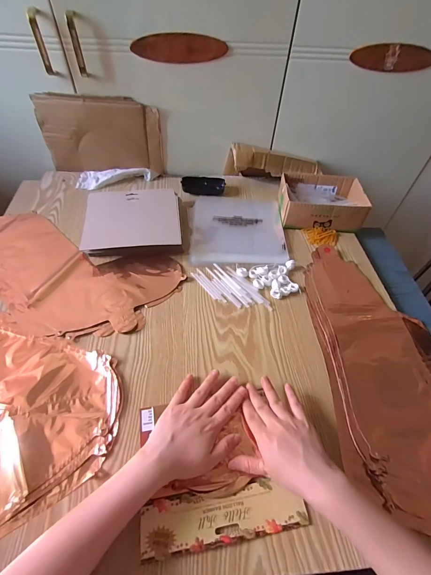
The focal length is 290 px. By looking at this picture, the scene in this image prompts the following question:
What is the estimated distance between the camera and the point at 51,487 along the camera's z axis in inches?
14.03

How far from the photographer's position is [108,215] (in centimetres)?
63.1

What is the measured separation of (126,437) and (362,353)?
0.39 meters

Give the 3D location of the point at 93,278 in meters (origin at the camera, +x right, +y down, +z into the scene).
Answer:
(-0.236, -0.018, 0.561)

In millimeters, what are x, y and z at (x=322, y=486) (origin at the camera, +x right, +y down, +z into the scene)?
(118, 219, 320)

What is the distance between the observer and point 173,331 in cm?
50.0

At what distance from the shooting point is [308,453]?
34.1cm

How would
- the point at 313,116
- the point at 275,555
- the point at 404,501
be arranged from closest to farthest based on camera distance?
the point at 275,555
the point at 404,501
the point at 313,116

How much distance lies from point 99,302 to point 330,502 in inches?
17.42

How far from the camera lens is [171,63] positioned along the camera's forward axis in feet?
2.04

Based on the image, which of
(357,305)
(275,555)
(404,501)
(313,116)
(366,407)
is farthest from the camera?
(313,116)

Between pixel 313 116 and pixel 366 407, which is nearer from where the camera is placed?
pixel 366 407

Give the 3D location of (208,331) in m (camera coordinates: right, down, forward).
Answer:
(-0.012, 0.077, 0.503)

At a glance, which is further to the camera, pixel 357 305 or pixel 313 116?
pixel 313 116

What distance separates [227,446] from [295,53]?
0.78 metres

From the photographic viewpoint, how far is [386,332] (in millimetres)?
502

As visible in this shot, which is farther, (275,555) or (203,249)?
(203,249)

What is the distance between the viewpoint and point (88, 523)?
28.8cm

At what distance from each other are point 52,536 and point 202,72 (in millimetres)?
803

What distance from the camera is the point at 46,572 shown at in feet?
0.86

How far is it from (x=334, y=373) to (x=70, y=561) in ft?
1.31

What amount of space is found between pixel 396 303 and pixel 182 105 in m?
0.64

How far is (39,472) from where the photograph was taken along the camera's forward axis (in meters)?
0.36
